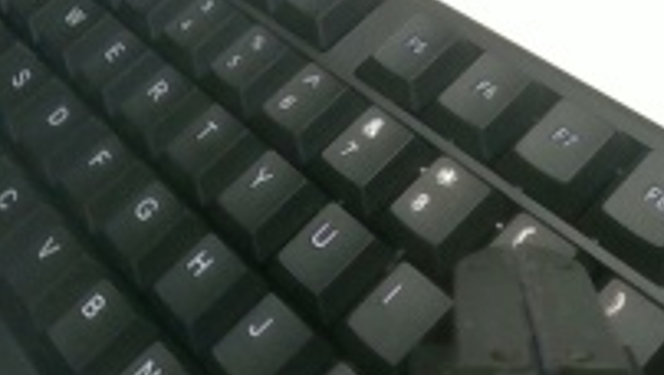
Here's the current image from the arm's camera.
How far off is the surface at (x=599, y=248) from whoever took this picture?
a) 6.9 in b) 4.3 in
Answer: b)
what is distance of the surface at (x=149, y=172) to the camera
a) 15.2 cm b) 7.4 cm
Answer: a)
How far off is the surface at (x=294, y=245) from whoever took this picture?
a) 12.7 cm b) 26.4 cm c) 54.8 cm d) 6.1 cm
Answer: a)
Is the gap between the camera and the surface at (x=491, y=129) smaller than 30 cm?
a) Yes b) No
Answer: a)
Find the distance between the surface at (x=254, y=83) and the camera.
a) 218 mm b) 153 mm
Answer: b)
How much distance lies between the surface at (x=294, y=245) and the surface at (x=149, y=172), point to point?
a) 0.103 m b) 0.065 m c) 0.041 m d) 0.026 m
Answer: c)
